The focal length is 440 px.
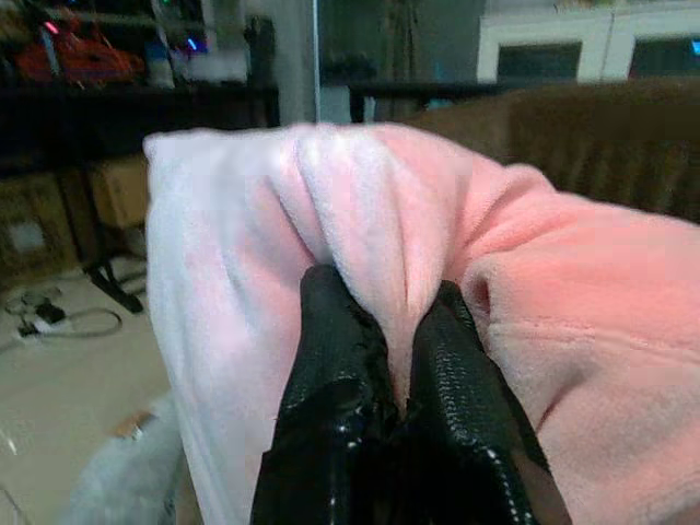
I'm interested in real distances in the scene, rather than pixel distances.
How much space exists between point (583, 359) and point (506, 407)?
0.077 feet

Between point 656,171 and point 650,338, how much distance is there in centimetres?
54.0

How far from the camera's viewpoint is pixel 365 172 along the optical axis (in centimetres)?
8.8

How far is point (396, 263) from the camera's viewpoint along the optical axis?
7.7 centimetres

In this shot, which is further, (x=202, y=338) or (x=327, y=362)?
(x=202, y=338)

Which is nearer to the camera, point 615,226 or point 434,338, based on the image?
point 434,338

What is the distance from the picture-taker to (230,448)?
106mm

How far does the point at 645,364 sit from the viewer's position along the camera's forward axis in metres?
0.07

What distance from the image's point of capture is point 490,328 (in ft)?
0.28

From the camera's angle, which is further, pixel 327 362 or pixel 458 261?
pixel 458 261

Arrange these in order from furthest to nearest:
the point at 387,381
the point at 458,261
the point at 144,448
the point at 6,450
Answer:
1. the point at 6,450
2. the point at 144,448
3. the point at 458,261
4. the point at 387,381

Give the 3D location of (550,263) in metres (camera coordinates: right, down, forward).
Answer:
(0.042, 0.001, 0.094)

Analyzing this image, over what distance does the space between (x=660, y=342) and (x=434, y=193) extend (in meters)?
0.05

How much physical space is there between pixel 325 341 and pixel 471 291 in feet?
0.14

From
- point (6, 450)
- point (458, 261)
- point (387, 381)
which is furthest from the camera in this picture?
point (6, 450)

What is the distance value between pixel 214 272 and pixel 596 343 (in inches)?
3.60

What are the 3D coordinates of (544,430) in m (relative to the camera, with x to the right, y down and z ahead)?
(0.033, 0.029, 0.074)

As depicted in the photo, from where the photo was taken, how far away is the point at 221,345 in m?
0.11

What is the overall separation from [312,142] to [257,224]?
25mm

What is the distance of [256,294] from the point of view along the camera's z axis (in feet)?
0.36

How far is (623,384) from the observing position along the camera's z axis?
0.07 metres

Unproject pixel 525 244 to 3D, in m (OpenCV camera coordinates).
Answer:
(0.043, -0.004, 0.108)

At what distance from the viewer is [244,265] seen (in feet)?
0.37
